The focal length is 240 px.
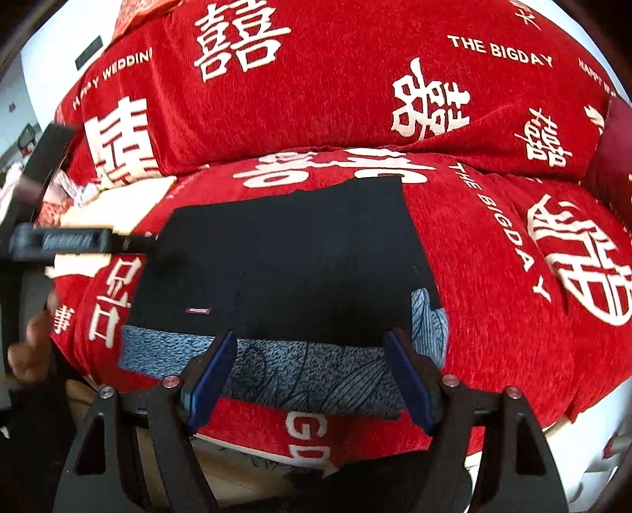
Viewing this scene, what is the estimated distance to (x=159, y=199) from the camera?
1.596 feet

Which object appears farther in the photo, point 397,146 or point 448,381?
point 397,146

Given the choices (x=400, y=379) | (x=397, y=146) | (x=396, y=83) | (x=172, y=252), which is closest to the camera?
(x=400, y=379)

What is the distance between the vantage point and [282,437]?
0.591ft

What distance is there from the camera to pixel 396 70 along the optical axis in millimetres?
335

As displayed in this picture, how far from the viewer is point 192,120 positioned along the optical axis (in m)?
0.45

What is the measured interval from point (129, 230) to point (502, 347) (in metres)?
0.63

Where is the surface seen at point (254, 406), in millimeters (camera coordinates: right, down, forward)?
(-50, 123, 189)

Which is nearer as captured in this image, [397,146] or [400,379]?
[400,379]

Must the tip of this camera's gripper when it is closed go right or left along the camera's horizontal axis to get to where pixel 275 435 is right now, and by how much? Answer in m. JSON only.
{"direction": "left", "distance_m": 0.033}

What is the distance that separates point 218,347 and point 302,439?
144 mm

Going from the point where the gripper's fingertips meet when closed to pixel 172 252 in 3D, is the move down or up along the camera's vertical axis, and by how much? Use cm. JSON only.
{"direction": "up", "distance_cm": 5.3}

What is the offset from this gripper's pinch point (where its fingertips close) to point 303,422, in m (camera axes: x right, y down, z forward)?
(-0.007, 0.095, 0.048)

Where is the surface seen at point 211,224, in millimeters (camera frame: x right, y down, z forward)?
(-103, -46, 236)

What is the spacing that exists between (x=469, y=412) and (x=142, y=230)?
1.636 feet

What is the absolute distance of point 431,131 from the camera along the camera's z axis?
1.305 ft

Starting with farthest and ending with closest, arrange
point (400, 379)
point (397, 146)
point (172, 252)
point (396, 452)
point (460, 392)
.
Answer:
point (397, 146), point (172, 252), point (396, 452), point (400, 379), point (460, 392)

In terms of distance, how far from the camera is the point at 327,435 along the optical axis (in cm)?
17.2

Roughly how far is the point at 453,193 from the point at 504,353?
25.6cm

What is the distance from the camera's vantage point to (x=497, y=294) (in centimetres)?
19.6

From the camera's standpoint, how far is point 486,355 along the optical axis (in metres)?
0.17

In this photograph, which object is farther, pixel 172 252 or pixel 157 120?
pixel 157 120

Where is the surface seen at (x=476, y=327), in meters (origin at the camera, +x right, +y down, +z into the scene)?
(0.154, 0.054, 0.182)

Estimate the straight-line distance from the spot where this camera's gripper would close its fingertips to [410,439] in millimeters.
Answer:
136

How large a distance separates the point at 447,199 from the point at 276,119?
1.206 feet

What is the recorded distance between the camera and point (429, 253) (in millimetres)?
239

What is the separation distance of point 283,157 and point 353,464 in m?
0.55
